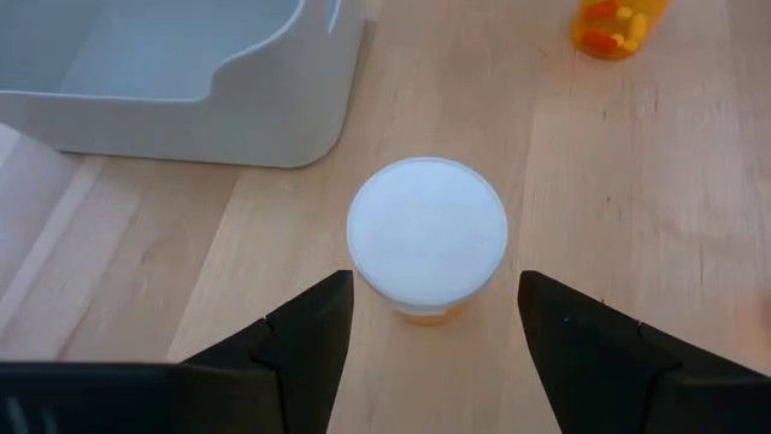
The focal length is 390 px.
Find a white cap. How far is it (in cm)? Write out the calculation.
Position in the image: (427, 212)
Edge pixels: (375, 289), (477, 174)
Size in the image = sqrt((477 - 375)**2 + (289 - 174)**2) = 154 px
Physical size ~ 4.2 cm
Depth = focal length * physical size / size in the image = 390 * 4.2 / 154 = 10.6 cm
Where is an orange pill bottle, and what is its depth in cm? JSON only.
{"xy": [614, 23], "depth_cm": 18.8}
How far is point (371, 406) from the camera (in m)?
0.151
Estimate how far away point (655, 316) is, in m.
0.155
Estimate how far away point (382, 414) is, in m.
0.150
